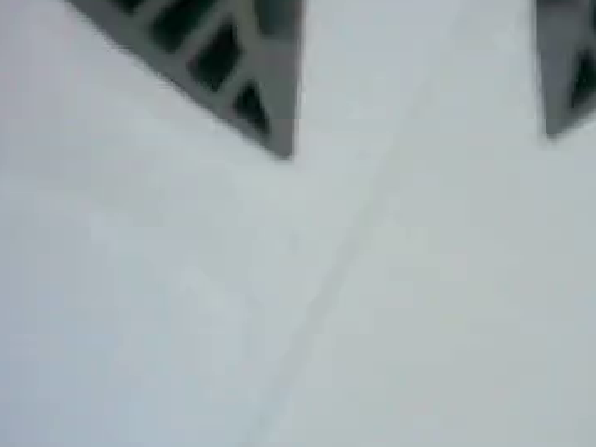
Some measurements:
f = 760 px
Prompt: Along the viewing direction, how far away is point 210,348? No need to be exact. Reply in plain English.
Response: Looking through the camera, point 210,348 is about 252 mm away.

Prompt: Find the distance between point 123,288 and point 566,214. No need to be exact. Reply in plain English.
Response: A straight line from point 123,288 to point 566,214 would be 153 mm long.

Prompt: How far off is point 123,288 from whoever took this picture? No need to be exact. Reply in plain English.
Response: From where the picture was taken, point 123,288 is about 258 mm away.

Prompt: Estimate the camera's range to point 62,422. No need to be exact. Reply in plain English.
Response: The depth at point 62,422 is 248 mm.

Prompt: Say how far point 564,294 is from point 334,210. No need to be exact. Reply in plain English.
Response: Going straight from point 564,294 to point 334,210 covers 81 mm.

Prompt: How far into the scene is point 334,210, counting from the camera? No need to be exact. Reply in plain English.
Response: Seen from the camera, point 334,210 lies at a depth of 263 mm.

